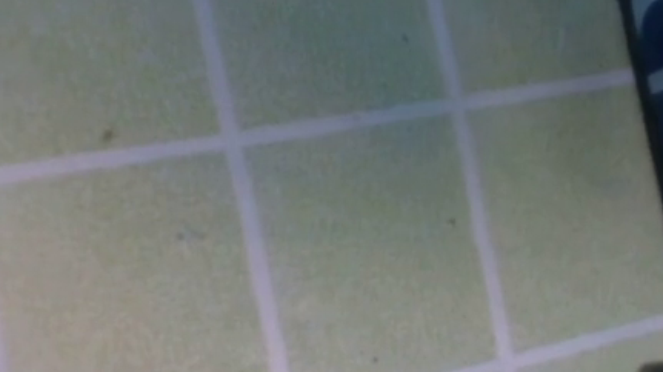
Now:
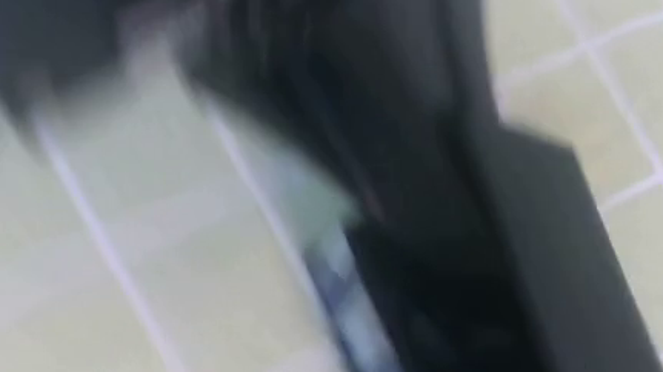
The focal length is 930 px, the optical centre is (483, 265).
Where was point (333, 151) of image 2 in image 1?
moved
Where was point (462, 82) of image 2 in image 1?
moved
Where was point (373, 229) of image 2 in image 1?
moved
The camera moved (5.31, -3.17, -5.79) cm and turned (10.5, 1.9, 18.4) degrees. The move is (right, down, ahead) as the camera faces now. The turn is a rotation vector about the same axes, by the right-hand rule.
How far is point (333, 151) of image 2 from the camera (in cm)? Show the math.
Match in image 1: it moved, so can't triangulate
Estimated depth ~ 19.5 cm
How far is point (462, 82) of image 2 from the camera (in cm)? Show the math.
Match in image 1: it moved, so can't triangulate
Estimated depth ~ 20.2 cm
